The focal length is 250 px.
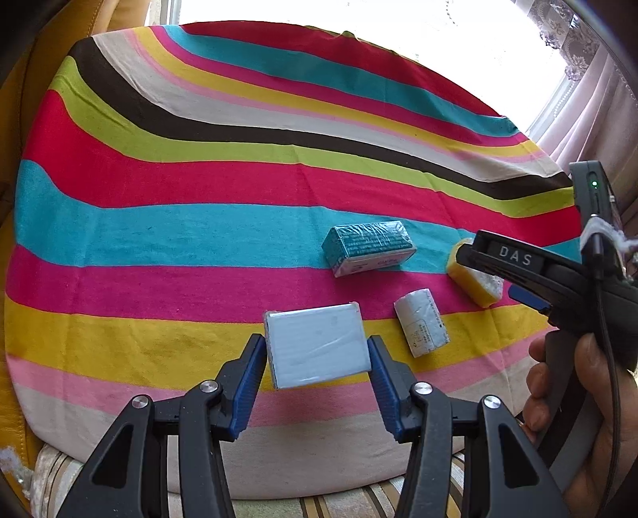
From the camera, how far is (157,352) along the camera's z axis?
12.8cm

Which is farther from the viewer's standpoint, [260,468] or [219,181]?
[219,181]

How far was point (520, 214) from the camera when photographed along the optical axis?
35.1cm

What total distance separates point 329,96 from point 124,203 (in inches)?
14.97

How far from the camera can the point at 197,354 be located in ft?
0.445

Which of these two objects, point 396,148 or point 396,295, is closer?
point 396,295

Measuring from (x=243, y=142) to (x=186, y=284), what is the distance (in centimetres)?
18.6

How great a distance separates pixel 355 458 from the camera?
0.411 feet

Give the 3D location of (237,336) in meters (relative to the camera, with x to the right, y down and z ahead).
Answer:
(-0.049, 0.039, 0.148)

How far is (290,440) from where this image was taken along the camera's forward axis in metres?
0.124

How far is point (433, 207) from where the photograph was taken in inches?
10.66

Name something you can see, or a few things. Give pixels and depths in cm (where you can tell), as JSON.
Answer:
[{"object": "small white roll-shaped pack", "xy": [422, 321], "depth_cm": 15.6}, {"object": "white wrapped box", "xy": [317, 345], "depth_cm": 10.2}, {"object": "striped cloth", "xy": [199, 199], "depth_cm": 19.4}, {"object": "yellow sponge", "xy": [474, 285], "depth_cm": 19.6}, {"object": "teal box", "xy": [368, 246], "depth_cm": 17.0}, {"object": "striped cushion", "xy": [338, 506]}]

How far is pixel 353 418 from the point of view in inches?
5.46

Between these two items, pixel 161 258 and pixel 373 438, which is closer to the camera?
pixel 373 438

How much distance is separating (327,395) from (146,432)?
115 millimetres

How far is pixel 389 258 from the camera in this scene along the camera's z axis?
0.594 ft

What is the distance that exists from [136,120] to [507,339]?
1.577 feet

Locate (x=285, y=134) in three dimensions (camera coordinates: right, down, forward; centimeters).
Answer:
(-3.8, -18.2, 27.7)
